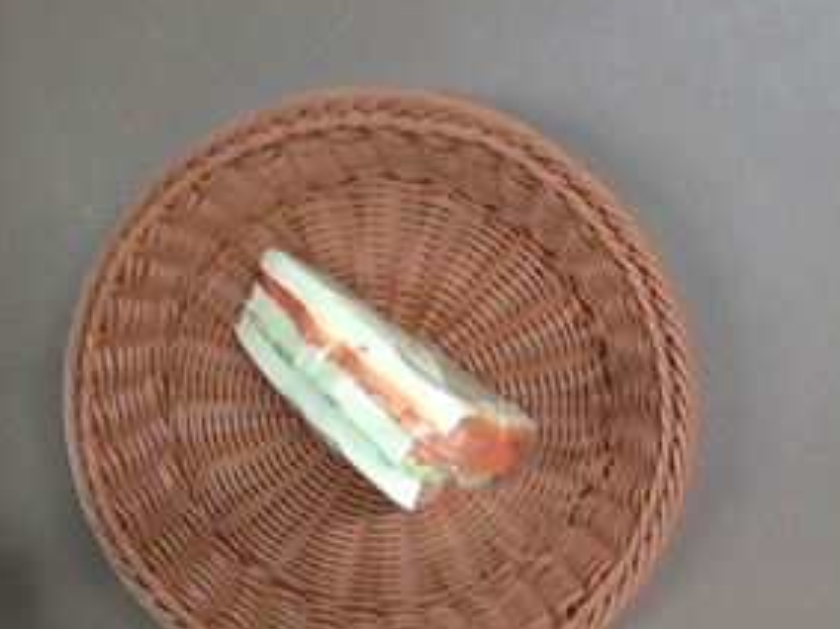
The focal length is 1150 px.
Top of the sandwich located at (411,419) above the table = 12 cm.
